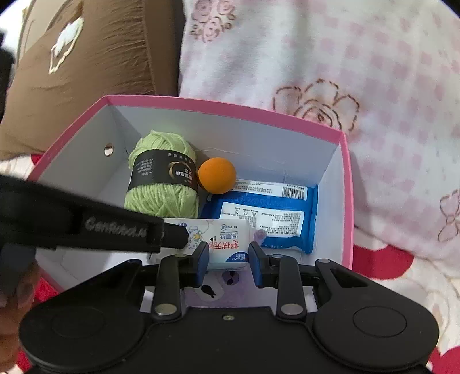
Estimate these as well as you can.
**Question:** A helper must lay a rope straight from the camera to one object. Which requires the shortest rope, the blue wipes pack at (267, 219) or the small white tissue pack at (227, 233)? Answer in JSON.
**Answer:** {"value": "the small white tissue pack"}

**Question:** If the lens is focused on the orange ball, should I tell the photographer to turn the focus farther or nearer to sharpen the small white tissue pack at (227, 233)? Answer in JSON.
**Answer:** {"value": "nearer"}

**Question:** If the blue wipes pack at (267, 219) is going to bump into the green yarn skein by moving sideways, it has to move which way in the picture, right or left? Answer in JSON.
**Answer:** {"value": "left"}

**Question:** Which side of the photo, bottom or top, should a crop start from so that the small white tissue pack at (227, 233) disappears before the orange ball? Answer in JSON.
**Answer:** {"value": "bottom"}

